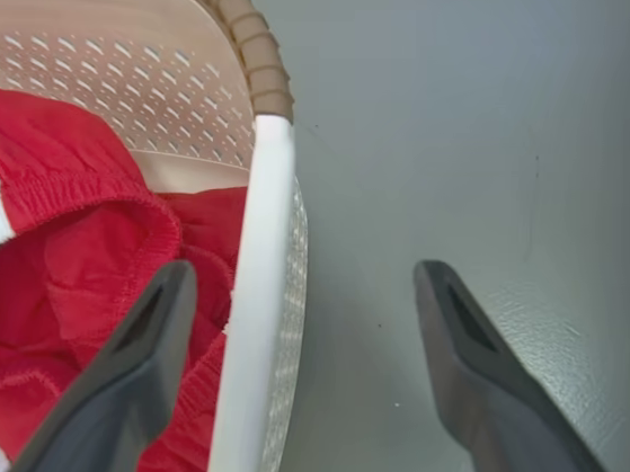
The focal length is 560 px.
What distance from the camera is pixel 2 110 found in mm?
176

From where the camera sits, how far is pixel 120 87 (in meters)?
0.22

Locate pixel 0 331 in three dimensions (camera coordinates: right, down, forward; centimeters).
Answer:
(-11.3, 3.5, 19.3)

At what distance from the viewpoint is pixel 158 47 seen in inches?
7.40

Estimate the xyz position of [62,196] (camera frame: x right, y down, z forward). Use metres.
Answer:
(-0.077, -0.012, 0.163)

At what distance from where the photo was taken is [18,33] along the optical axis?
0.20m

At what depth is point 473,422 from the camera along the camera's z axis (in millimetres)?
79

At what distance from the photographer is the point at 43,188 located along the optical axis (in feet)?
0.53

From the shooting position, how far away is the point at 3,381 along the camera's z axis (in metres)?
0.18

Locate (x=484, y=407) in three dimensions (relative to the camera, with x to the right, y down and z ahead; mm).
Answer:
(23, 23, 76)

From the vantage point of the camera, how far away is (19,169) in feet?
0.54

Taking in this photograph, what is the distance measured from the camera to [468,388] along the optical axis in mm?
80
